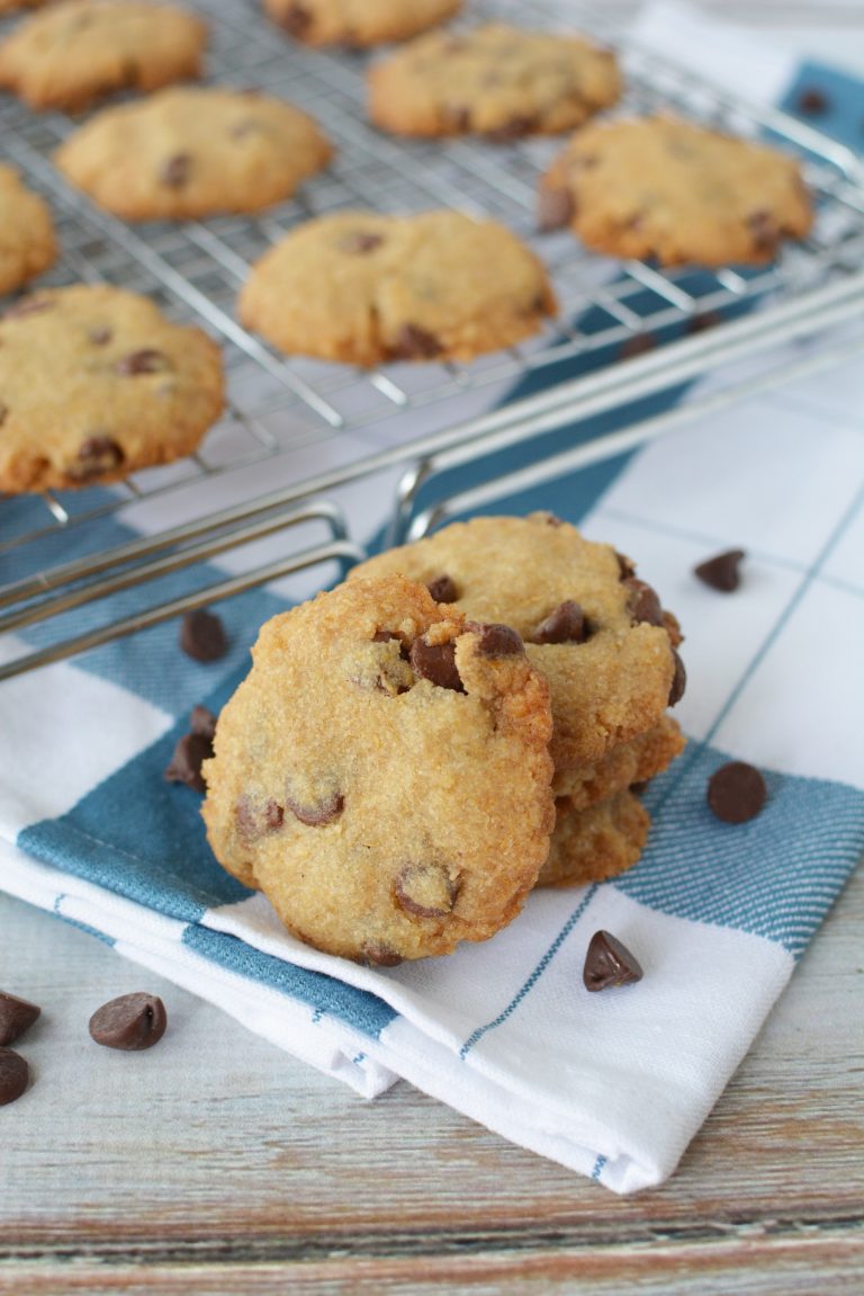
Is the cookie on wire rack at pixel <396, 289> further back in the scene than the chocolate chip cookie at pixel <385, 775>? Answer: yes
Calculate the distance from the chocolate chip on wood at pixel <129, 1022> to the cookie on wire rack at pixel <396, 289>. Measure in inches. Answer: approximately 6.4 inches
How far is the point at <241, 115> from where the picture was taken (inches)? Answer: approximately 18.8 inches
